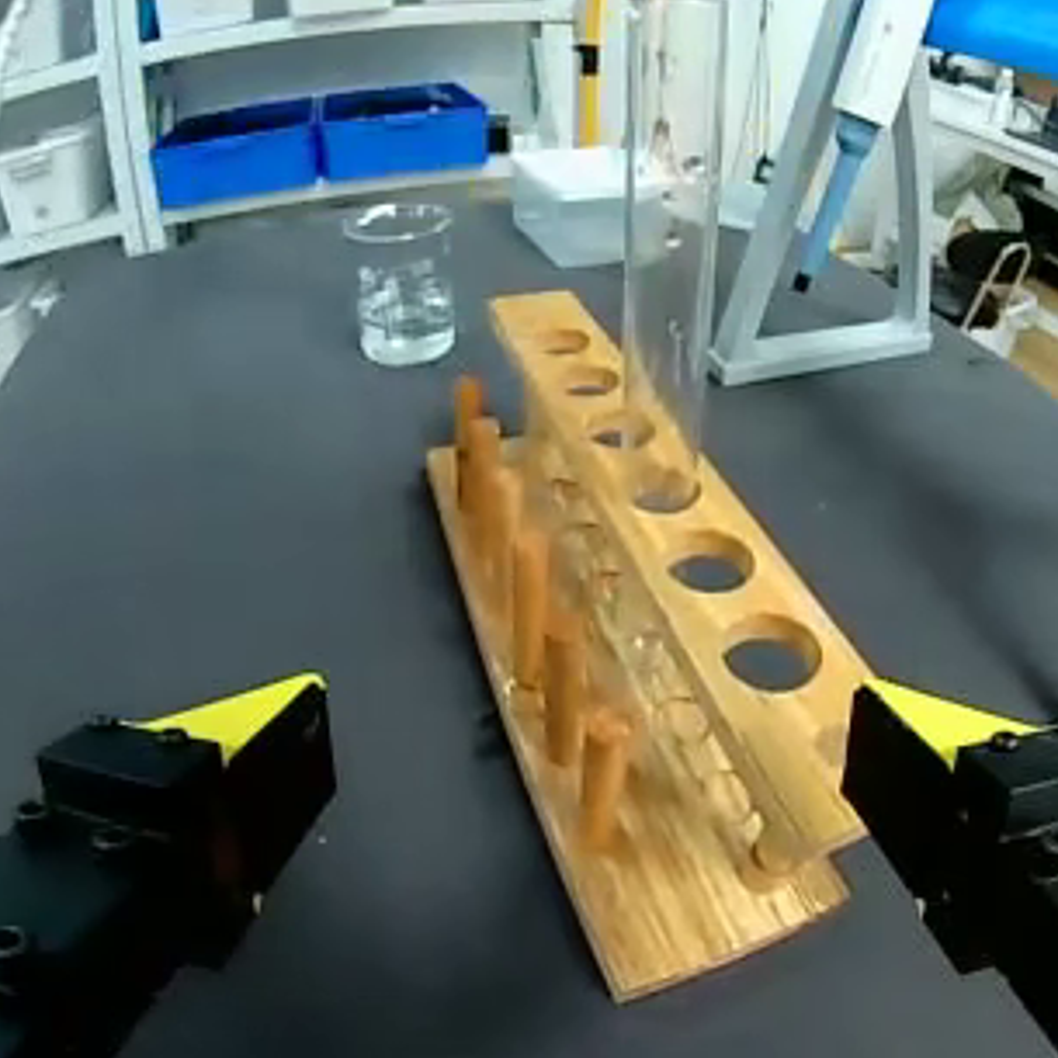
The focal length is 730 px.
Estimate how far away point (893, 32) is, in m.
0.27
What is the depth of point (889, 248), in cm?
270.7
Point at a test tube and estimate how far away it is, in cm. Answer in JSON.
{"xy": [674, 29], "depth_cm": 12.8}
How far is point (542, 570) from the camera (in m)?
0.19
